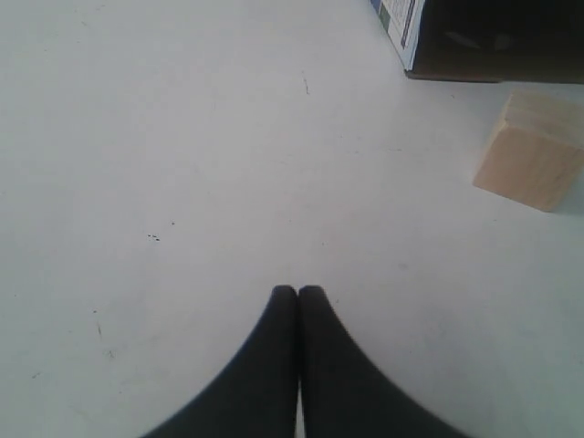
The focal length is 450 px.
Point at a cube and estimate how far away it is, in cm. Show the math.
Location: (534, 151)
Endpoints: (518, 202), (556, 96)
Span in pixels = sqrt((556 - 518)**2 + (202 - 96)**2) = 113 px
Real span ~ 8.6 cm
Distance from the camera = focal length * real span / span in pixels = 450 * 8.6 / 113 = 34.2 cm
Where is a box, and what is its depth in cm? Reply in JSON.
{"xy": [493, 37], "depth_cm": 52.3}
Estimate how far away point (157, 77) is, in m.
0.432
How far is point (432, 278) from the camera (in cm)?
29.0
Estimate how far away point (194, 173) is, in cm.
34.1
